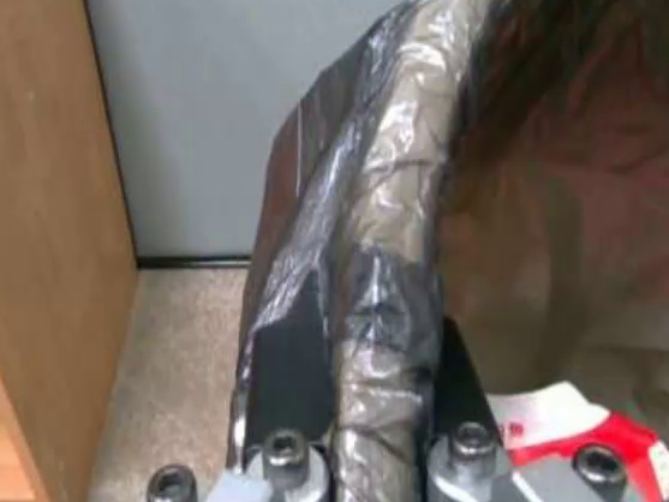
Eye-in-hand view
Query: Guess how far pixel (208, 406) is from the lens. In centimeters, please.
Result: 66.0 cm
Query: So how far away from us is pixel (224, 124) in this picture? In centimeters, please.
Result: 71.8 cm
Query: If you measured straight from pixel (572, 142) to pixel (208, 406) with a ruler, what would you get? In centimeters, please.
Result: 53.3 cm
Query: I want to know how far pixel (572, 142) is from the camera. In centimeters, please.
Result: 20.4 cm
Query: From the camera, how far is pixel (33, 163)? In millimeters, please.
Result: 491 mm
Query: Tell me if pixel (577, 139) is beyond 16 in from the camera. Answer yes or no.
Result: No
